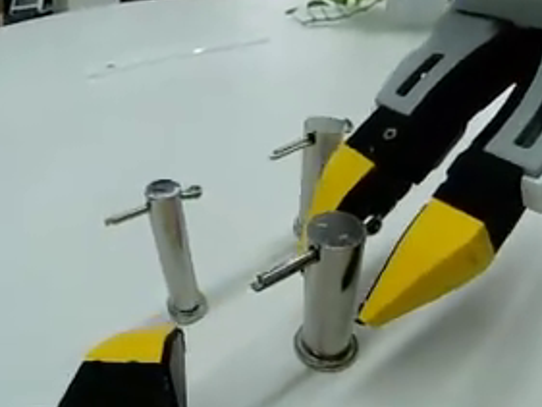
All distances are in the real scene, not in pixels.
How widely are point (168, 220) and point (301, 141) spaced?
0.073 metres

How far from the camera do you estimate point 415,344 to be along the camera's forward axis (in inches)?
6.40

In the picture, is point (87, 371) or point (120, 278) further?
point (120, 278)

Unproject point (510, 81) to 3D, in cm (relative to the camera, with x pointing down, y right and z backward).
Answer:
(-5.1, 9.9, -14.4)

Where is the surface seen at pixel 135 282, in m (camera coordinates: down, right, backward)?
(0.039, -0.069, -0.193)

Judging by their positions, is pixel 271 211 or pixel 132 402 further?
pixel 271 211

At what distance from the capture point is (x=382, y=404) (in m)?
0.140

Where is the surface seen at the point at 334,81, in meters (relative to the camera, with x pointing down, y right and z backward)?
(-0.138, 0.070, -0.447)

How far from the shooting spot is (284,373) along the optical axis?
155 mm

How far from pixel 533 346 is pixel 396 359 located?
67mm

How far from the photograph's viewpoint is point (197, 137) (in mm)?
319

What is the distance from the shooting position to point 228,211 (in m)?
0.243

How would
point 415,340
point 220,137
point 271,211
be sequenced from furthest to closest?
point 220,137 → point 271,211 → point 415,340

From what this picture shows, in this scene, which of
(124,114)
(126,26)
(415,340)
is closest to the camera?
(415,340)

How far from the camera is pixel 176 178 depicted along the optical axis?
0.271m

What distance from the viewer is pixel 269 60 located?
511 millimetres

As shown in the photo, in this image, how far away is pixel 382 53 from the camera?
0.591 metres

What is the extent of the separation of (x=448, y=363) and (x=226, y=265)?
11.5 centimetres

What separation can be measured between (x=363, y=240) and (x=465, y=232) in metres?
0.032

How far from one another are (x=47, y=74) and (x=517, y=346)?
554 mm

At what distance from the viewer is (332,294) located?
0.438ft

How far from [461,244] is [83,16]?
96.0cm

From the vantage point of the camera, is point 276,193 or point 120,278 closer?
point 120,278
